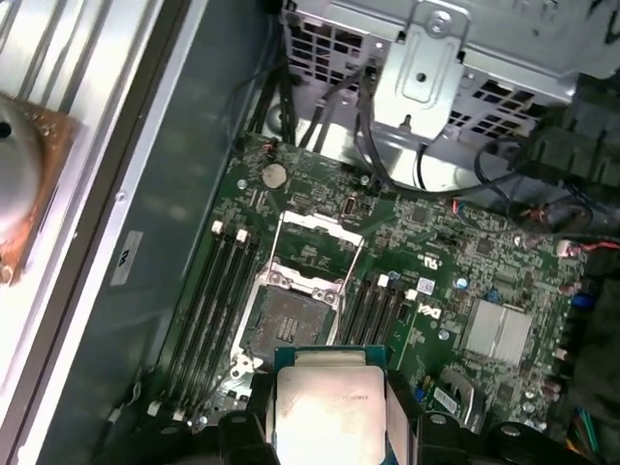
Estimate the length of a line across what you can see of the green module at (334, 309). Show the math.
True span ≈ 29.8 cm
Endpoints: (192, 264), (545, 377)
Span in the image = √((545 - 192)² + (377 - 264)²) = 371 px
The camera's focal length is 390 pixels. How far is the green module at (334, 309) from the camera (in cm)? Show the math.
Depth = focal length × true span / span in the image = 390 × 29.8 / 371 = 31.3 cm
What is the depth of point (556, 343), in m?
0.308
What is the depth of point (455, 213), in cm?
29.8
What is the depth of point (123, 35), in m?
0.341
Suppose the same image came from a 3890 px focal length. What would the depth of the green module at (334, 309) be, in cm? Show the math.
Depth = focal length × true span / span in the image = 3890 × 29.8 / 371 = 312.5 cm
